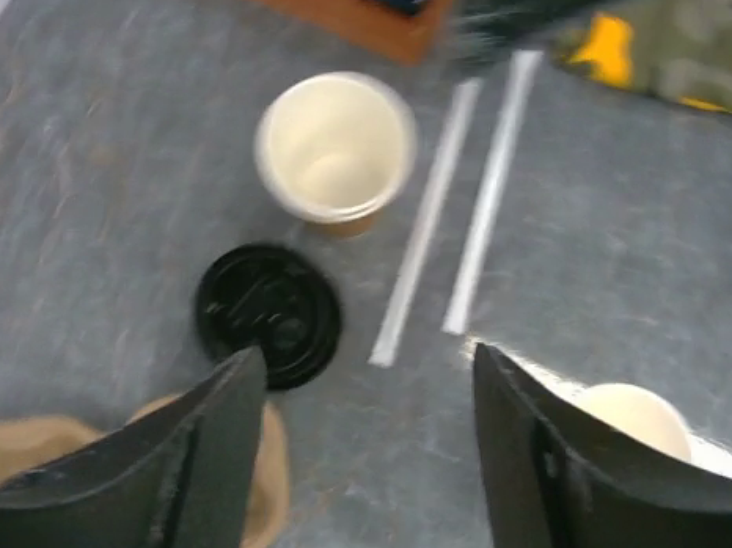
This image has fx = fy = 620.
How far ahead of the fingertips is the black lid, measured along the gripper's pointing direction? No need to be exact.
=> 0.18 m
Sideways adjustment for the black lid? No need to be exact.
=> 0.07 m left
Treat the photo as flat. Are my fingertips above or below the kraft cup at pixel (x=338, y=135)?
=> below
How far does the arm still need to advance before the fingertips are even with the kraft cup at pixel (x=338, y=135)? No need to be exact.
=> 0.26 m
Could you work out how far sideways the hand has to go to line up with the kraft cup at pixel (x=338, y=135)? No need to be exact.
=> 0.02 m left
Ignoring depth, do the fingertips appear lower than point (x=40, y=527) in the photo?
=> no
